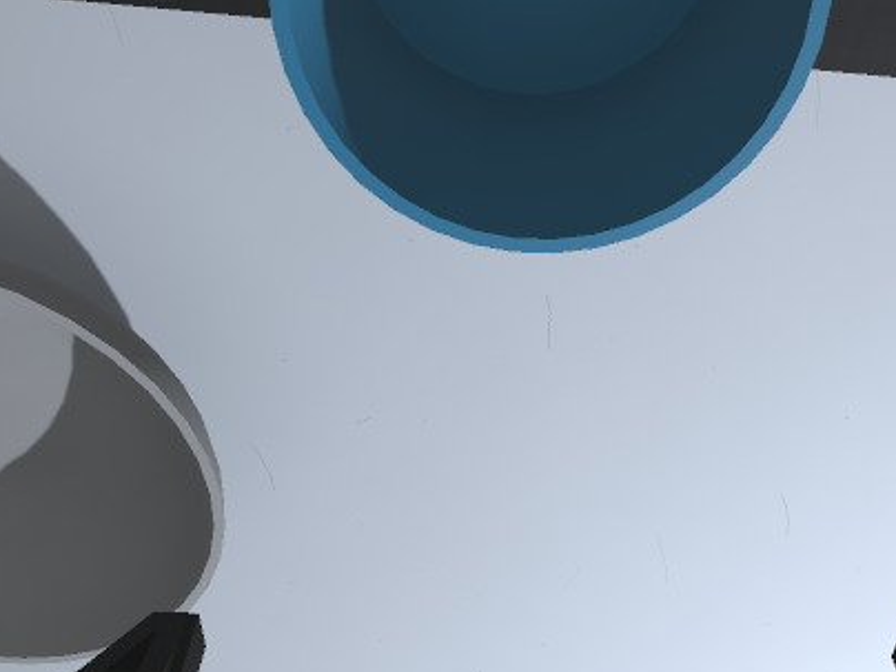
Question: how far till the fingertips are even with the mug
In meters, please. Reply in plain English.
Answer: In the pointing direction, the distance still to close between the jaws and the mug is 0.159 meters.

